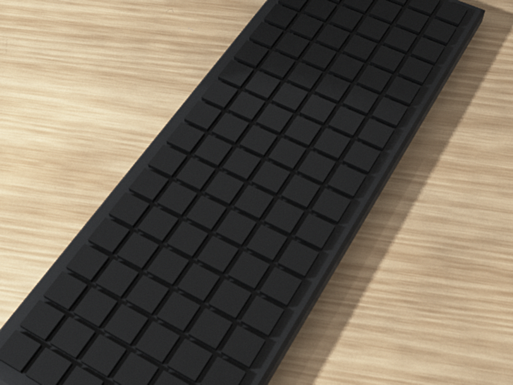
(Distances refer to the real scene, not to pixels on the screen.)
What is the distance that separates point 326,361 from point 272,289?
0.149ft

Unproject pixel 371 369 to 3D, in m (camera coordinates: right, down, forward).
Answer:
(0.058, 0.089, 0.409)

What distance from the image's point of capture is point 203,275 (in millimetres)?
421

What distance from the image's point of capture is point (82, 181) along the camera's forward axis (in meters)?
0.475

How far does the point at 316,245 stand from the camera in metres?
0.430

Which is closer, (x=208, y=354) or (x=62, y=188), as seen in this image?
(x=208, y=354)

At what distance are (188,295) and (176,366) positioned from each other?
0.132 feet

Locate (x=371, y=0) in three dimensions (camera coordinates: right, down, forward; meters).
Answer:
(0.075, -0.126, 0.532)

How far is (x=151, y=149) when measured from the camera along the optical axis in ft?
1.542

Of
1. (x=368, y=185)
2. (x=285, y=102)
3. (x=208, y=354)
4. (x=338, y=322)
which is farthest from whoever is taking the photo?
(x=285, y=102)

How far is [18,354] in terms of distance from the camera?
397 mm

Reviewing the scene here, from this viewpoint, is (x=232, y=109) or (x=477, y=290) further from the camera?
(x=232, y=109)

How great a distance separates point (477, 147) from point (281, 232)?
0.137 m

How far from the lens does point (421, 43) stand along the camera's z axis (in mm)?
510

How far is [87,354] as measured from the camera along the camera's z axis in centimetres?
39.7

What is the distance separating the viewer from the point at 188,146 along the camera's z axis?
46.7 centimetres

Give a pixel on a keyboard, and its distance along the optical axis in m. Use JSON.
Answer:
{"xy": [241, 200], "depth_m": 0.446}

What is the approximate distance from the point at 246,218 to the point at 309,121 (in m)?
0.076
